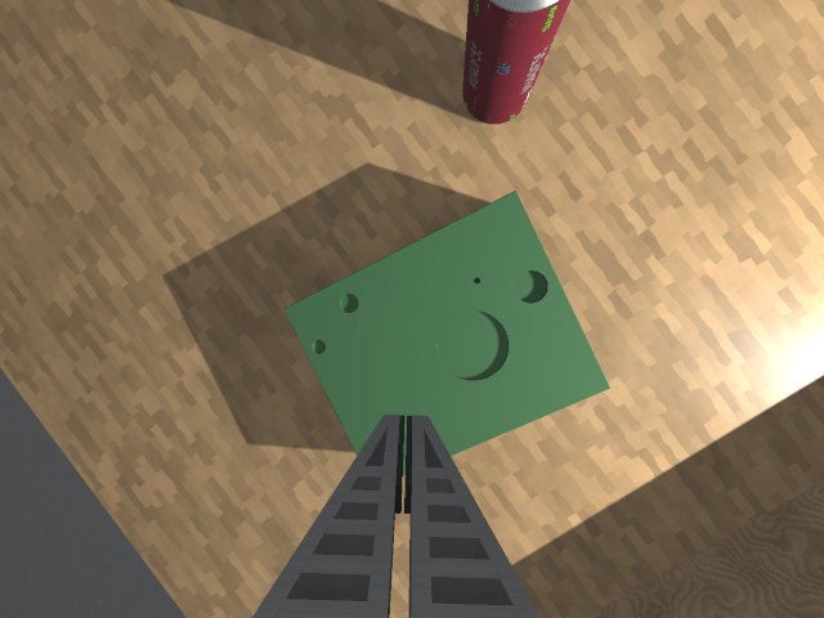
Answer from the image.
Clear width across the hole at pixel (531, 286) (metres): 0.023
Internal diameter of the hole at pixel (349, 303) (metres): 0.014
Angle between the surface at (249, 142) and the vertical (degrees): 90
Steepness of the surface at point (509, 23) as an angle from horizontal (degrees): 90
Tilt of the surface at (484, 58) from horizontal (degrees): 90
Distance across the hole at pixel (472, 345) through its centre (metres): 0.050
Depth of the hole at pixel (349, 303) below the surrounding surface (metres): 0.004
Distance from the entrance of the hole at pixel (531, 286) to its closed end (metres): 0.004
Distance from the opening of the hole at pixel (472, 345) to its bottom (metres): 0.003
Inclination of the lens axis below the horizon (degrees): 83
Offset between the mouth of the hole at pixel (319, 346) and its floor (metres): 0.003
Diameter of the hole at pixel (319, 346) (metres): 0.010
